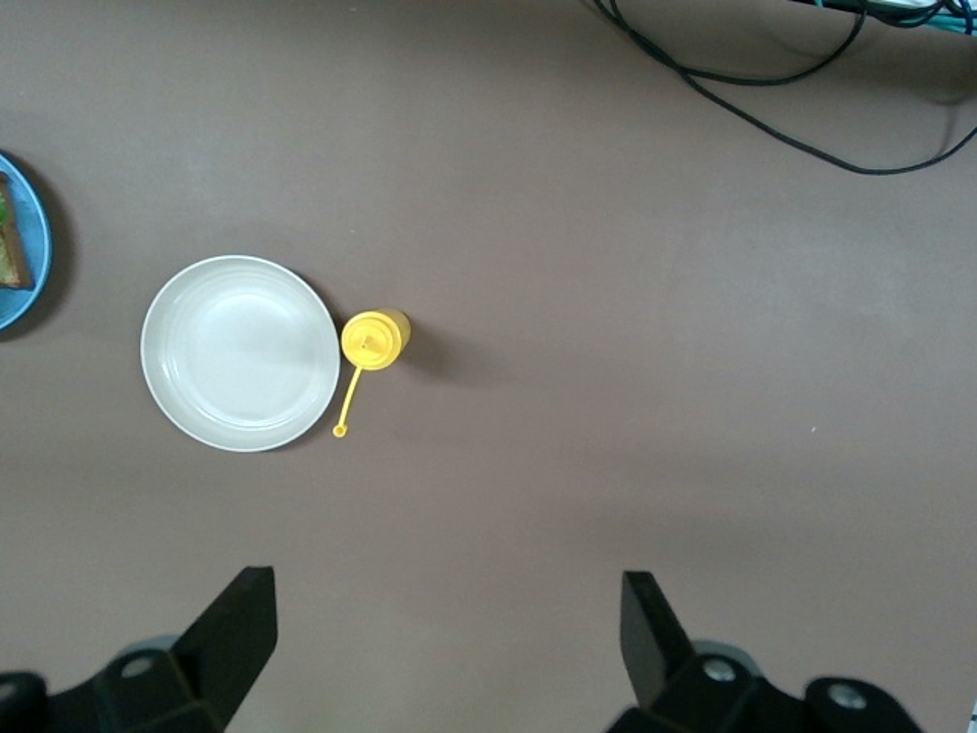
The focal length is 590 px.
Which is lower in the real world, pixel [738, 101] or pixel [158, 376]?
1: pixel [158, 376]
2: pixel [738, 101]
2
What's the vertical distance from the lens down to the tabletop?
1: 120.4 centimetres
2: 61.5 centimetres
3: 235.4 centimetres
2
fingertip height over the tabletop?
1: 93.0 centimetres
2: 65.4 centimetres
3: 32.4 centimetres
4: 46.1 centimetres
4
